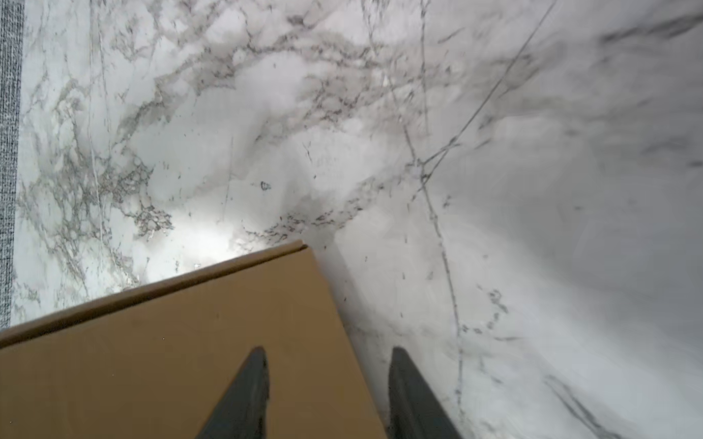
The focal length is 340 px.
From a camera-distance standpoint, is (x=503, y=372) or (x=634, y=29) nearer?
(x=634, y=29)

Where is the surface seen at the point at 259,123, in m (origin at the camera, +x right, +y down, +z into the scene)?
(-0.060, -0.058, 0.211)

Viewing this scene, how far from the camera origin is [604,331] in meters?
0.121

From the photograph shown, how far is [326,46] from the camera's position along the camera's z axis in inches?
7.01

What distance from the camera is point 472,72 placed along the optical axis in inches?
5.39

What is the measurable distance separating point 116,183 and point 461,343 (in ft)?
1.162

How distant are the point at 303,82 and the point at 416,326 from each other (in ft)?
0.437

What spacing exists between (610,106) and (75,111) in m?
0.538

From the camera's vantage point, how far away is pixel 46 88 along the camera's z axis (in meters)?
0.479

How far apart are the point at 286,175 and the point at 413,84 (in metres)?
0.089

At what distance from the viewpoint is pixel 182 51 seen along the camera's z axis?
261mm

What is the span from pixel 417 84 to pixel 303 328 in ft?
0.370

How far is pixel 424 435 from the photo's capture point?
0.231ft

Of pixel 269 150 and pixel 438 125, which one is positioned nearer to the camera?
pixel 438 125

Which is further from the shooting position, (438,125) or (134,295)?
(438,125)

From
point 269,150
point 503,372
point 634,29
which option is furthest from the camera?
point 269,150

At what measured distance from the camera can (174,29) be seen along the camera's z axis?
0.266m

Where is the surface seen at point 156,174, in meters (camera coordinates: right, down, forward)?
(-0.172, -0.038, 0.289)

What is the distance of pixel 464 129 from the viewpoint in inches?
5.53

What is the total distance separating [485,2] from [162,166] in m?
0.267

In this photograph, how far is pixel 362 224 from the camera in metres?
0.171

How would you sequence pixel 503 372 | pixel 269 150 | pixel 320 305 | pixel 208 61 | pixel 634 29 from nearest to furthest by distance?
pixel 634 29, pixel 503 372, pixel 320 305, pixel 269 150, pixel 208 61

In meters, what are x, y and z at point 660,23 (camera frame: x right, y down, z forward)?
(0.096, -0.057, 0.106)
